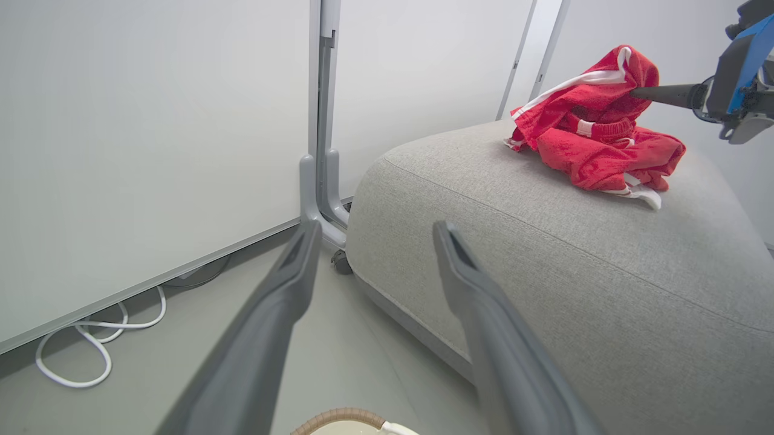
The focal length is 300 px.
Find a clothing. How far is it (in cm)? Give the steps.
Location: (596, 133)
Edges: (553, 87), (679, 160)
Size in pixels = √((679 - 553)² + (160 - 87)²) = 146 px
True size ≈ 18.8 cm
Distance from the camera = focal length · true size / size in pixels = 300 · 18.8 / 146 = 38.6 cm
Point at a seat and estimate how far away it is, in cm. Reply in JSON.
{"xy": [543, 271], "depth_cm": 32.2}
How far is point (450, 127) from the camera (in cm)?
117.4
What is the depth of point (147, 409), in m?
0.414
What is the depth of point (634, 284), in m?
0.280
